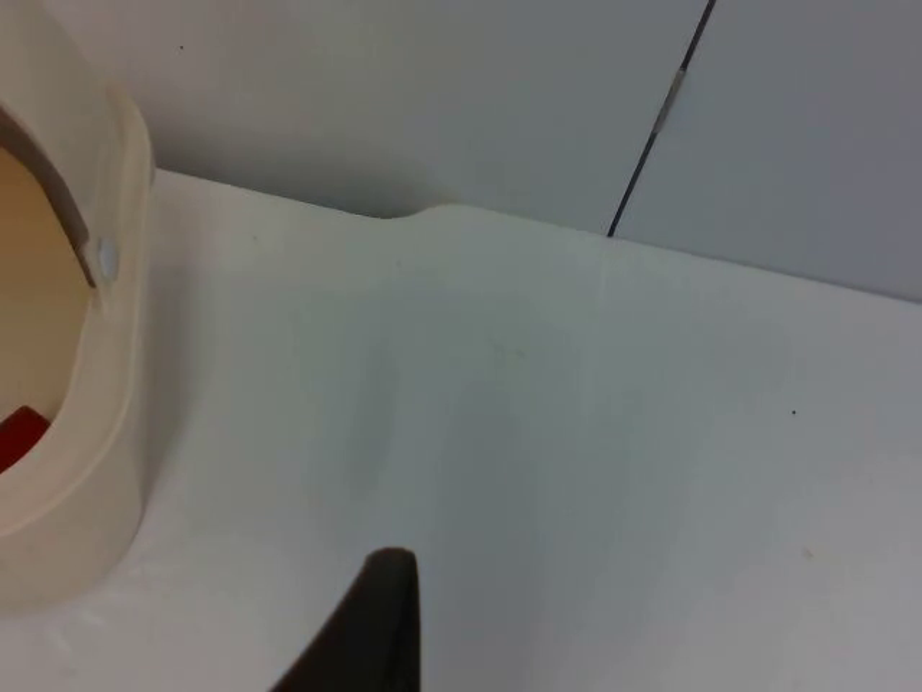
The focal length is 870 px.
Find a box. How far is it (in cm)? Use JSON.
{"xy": [87, 362], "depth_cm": 35.7}
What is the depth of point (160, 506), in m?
0.478
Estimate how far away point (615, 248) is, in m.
0.625
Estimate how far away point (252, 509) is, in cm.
48.4
